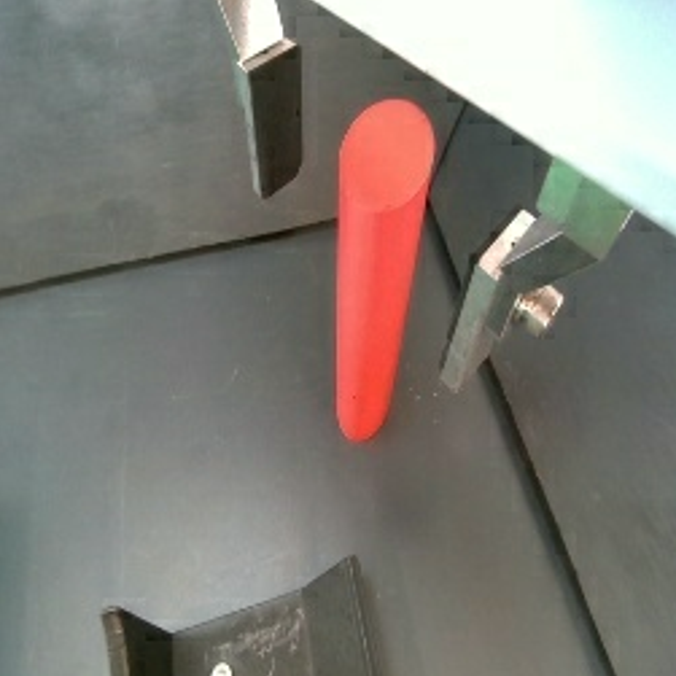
The nearer to the camera, of pixel [604, 311] and pixel [187, 378], is pixel [604, 311].
Seen from the camera, pixel [391, 173] lies at a depth of 15.9 centimetres.
The scene depth at pixel [238, 173] is 33.1 centimetres.
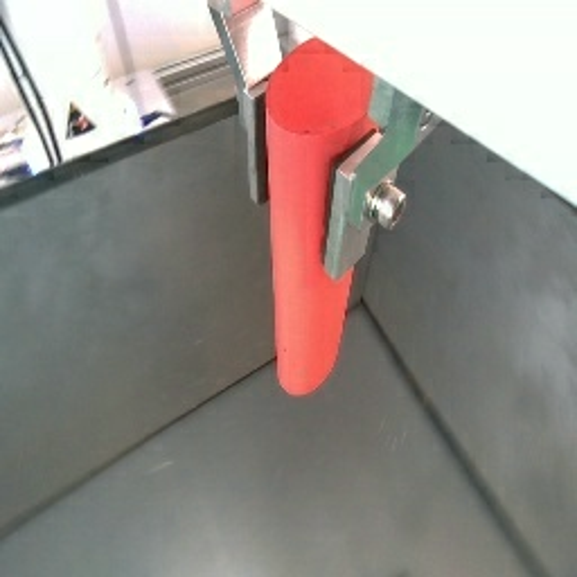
Seen from the camera, pixel [113, 373] lies at a depth of 35.5 centimetres.
The scene depth at pixel [32, 330] is 32.5 centimetres.
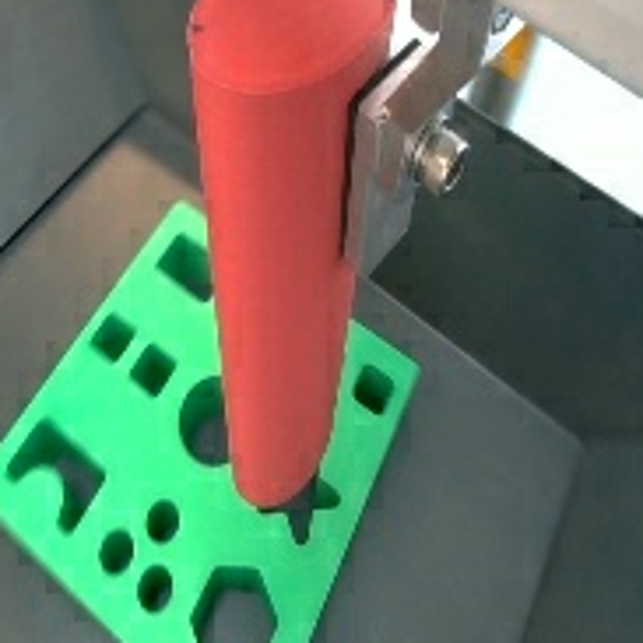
Seen from the camera, pixel [300, 93] lies at a depth of 10.6 centimetres.
The scene depth at pixel [423, 233] is 46.9 centimetres.
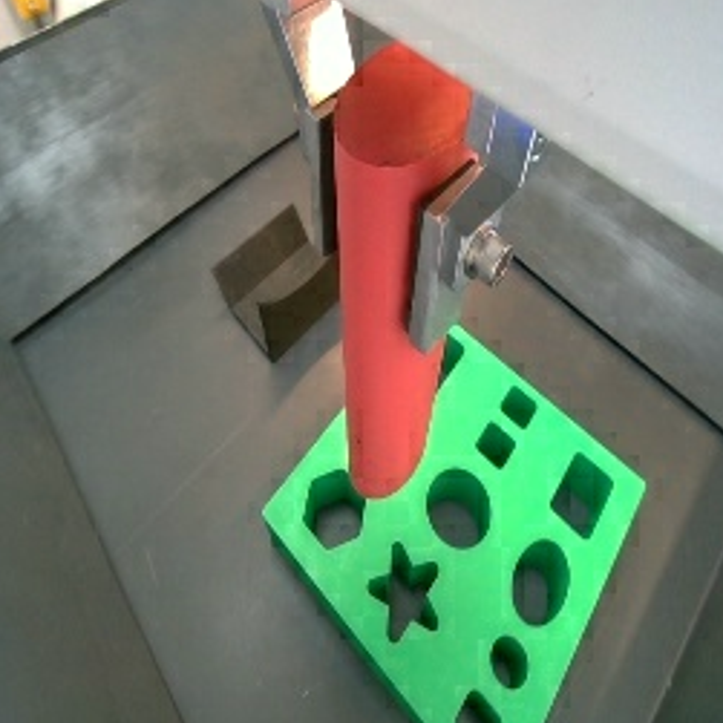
Seen from the camera, pixel [53, 482] lies at a depth of 41.4 centimetres.
The scene depth at pixel [159, 355] is 50.3 centimetres.
